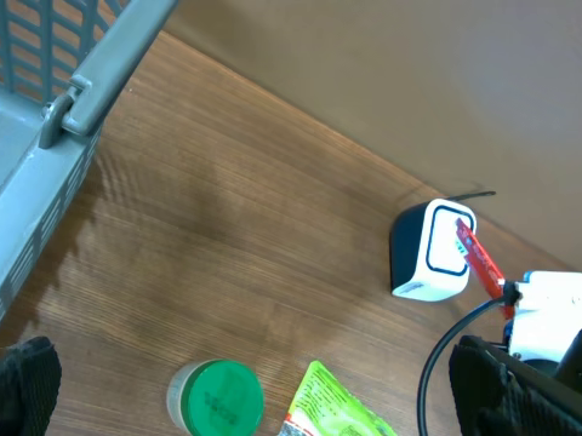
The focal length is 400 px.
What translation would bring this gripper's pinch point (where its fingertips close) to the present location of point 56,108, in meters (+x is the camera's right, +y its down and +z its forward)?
(-0.072, -0.072, 0.035)

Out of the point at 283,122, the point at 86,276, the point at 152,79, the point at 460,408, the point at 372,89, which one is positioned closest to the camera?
the point at 460,408

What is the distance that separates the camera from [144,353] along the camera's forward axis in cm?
37.3

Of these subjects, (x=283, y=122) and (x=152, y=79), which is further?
(x=283, y=122)

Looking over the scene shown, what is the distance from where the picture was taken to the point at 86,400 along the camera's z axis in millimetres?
337

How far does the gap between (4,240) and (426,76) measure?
47.4 centimetres

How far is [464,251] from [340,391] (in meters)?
0.242

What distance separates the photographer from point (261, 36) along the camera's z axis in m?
0.486

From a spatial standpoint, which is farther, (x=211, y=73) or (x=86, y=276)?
(x=211, y=73)

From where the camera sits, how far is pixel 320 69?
0.510 m

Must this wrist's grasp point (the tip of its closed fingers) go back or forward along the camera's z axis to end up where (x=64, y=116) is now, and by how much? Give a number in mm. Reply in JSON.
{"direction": "forward", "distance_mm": 40}

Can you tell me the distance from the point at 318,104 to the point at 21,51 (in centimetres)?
36.4

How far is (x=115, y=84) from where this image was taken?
0.485 ft

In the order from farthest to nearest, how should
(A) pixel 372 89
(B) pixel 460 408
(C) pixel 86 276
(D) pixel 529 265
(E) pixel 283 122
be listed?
(D) pixel 529 265, (E) pixel 283 122, (A) pixel 372 89, (C) pixel 86 276, (B) pixel 460 408

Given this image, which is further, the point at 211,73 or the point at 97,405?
the point at 211,73

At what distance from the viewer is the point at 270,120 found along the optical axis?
0.544 metres

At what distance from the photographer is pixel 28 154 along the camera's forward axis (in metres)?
0.131

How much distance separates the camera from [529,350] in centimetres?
35.2

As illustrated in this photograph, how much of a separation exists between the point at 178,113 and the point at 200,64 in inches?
3.46

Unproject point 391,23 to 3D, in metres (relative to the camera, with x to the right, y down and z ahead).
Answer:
(0.106, -0.209, 0.433)

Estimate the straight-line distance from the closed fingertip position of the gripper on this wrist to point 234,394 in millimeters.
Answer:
255

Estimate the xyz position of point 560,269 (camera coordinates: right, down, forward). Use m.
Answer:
(0.478, 0.092, 0.740)

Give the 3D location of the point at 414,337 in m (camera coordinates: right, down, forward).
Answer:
(0.161, 0.158, 0.535)

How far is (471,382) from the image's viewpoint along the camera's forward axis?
0.296 ft

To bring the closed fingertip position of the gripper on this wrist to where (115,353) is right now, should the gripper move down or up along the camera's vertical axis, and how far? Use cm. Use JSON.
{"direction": "down", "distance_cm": 9.5}

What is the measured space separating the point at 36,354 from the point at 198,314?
0.339 m

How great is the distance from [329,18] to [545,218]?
473mm
